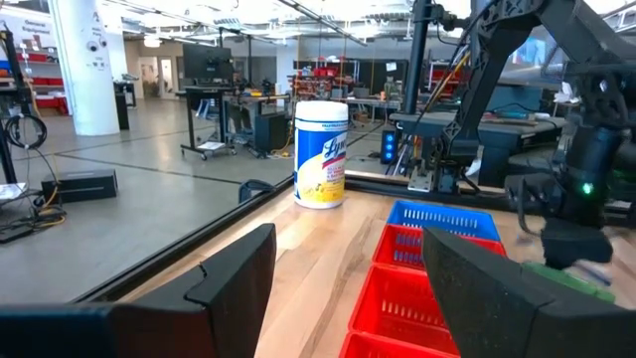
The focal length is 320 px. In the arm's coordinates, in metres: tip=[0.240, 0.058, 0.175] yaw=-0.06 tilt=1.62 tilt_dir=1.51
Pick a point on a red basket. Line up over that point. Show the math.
Red basket: at (398, 250)
Where the gripper would land: below the image
Offset right in the image ≈ 0.105 m
Offset up in the image ≈ 0.313 m
Image right, in the arm's axes = (cos(yaw), sin(yaw)) = (cos(-0.06), sin(-0.06)) = (0.998, -0.060)
Image up, in the arm's axes = (-sin(yaw), cos(yaw)) = (0.060, 0.998)
Move = offset right × image right + offset up × image up = 0.105 × (0.998, -0.060) + 0.313 × (0.060, 0.998) = (0.124, 0.306) m
Target = tip + move = (0.240, 0.058) + (0.124, 0.306) = (0.364, 0.364) m
Length of the move = √(0.124² + 0.306²) = 0.330 m
Lined up already (within 0.02 m)? 0.330 ≥ 0.02, so no
